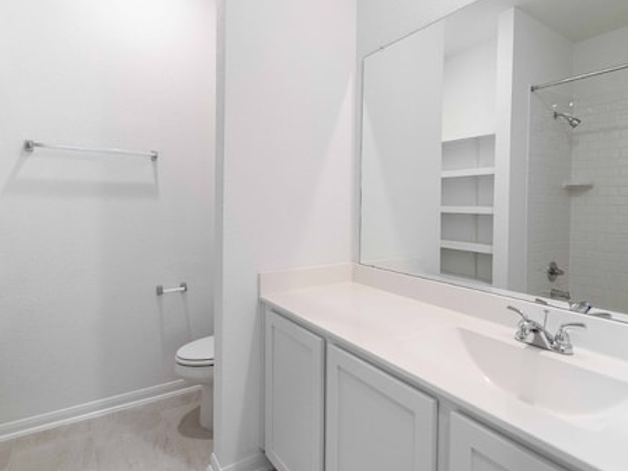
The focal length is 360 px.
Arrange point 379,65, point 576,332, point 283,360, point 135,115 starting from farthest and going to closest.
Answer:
1. point 135,115
2. point 379,65
3. point 283,360
4. point 576,332

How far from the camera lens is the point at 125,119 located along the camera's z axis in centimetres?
204

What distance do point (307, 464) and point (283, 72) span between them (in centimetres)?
156

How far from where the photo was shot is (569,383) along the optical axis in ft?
2.94

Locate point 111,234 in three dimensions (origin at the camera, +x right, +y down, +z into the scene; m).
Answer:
(-1.17, -0.01, 2.05)

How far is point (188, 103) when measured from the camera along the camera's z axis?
2227mm

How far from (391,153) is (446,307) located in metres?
0.78

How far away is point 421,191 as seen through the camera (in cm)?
163

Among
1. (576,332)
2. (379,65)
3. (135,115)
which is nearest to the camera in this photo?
(576,332)

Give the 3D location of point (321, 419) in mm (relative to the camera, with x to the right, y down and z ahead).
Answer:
(24, 598, 1171)

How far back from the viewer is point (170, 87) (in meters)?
2.16

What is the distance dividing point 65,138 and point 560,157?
2262mm

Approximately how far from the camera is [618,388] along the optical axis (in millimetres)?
815

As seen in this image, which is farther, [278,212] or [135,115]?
[135,115]

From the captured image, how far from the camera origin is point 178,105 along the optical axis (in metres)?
2.20

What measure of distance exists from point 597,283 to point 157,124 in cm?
224

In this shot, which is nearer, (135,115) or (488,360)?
(488,360)

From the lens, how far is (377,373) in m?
0.95

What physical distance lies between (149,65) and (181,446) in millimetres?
2100

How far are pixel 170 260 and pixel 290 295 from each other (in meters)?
1.04

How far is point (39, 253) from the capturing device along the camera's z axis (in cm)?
185

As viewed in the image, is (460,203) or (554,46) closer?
(554,46)

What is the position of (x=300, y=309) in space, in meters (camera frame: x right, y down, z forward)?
(-0.05, 0.28, 1.35)
